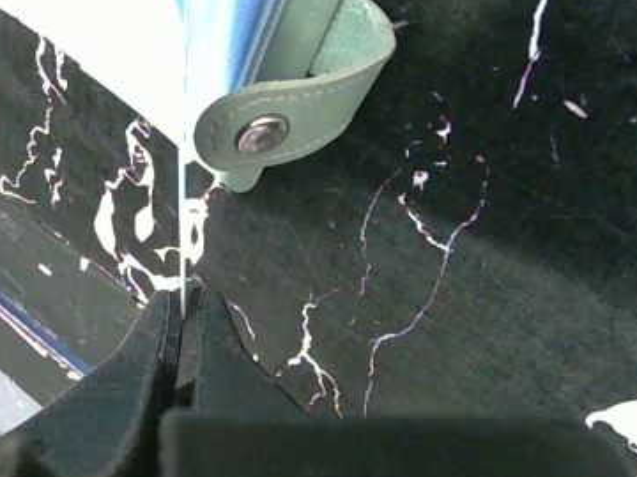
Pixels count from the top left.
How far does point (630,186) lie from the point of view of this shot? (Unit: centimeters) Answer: roughly 14.3 cm
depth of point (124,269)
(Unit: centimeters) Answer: roughly 24.9 cm
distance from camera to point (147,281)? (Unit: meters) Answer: roughly 0.244 m
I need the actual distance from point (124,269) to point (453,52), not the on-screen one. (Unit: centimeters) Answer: roughly 14.3 cm
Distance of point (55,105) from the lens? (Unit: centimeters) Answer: roughly 22.0 cm
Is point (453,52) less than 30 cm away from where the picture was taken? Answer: yes
